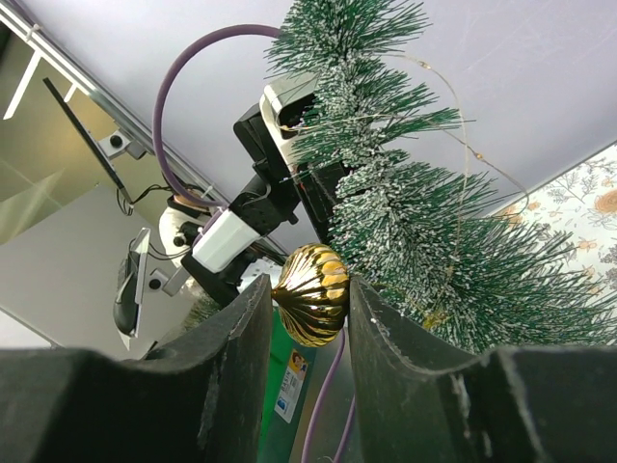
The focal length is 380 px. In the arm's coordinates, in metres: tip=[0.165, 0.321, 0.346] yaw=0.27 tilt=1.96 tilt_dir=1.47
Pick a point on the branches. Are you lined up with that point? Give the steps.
Branches: at (424, 231)
Where the gripper would land, going straight down: (307, 284)
Gap right in the picture ≈ 0.047 m
Gap up in the picture ≈ 0.034 m
Picture right, in the arm's axes = (cos(yaw), sin(yaw)) = (cos(0.27), sin(0.27)) = (0.964, 0.267)
Picture up, in the arm's axes = (-sin(yaw), cos(yaw)) = (-0.267, 0.964)
Move = gap right · picture right + gap up · picture up = 0.047 · (0.964, 0.267) + 0.034 · (-0.267, 0.964) = (0.036, 0.045) m
Target = tip + move = (0.165, 0.321) + (0.036, 0.045) = (0.201, 0.366) m
Length of the move = √(0.036² + 0.045²) = 0.058 m
Lined up (within 0.02 m)? 0.058 ≥ 0.02, so no
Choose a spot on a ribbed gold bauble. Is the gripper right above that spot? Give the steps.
Ribbed gold bauble: at (311, 294)
Where the gripper would land, going straight down: (307, 284)
Gap right in the picture ≈ 0.004 m
Gap up in the picture ≈ -0.017 m
Picture right, in the arm's axes = (cos(yaw), sin(yaw)) = (cos(0.27), sin(0.27)) = (0.964, 0.267)
Picture up, in the arm's axes = (-sin(yaw), cos(yaw)) = (-0.267, 0.964)
Move = gap right · picture right + gap up · picture up = 0.004 · (0.964, 0.267) + (-0.017) · (-0.267, 0.964) = (0.008, -0.015) m
Target = tip + move = (0.165, 0.321) + (0.008, -0.015) = (0.173, 0.306) m
Length of the move = √(0.008² + (-0.015)²) = 0.017 m
Lined up (within 0.02 m)? 0.017 < 0.02, so yes
